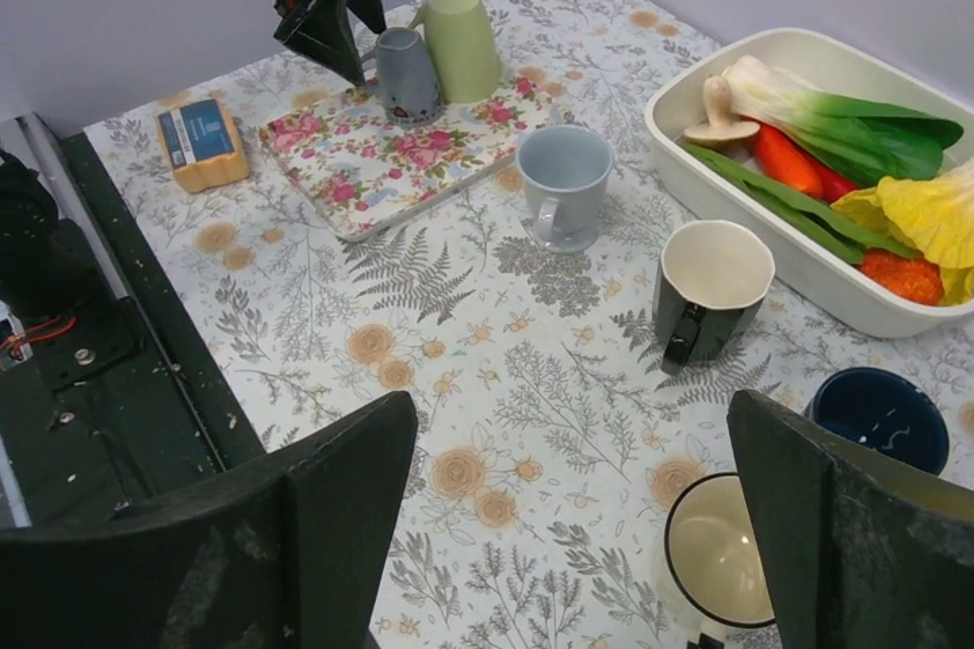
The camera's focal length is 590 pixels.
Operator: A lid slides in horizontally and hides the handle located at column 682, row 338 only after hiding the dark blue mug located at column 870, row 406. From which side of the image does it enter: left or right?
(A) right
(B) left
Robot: A
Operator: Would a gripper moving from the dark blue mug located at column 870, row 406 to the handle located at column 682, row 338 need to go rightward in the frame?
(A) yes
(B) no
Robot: B
